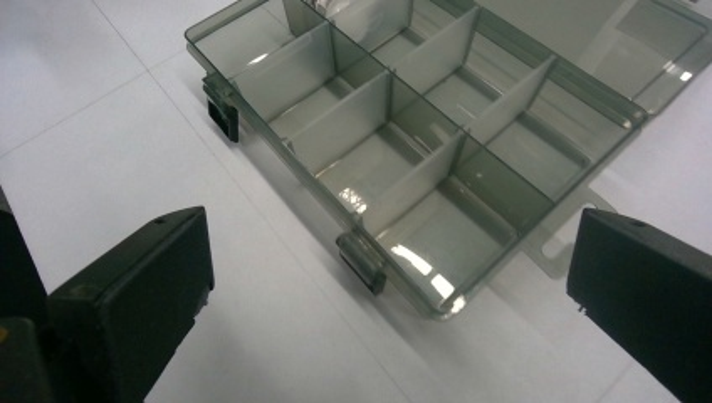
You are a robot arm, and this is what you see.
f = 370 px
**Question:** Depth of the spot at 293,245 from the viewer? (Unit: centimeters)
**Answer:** 18.7 centimeters.

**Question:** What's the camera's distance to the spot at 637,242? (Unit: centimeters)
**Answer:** 7.2 centimeters.

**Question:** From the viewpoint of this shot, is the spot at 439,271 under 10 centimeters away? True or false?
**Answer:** False.

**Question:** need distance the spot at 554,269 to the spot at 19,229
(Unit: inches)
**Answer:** 10.6 inches.

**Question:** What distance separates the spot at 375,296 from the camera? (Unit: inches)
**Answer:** 6.5 inches.

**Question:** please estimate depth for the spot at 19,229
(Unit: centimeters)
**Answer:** 20.1 centimeters.

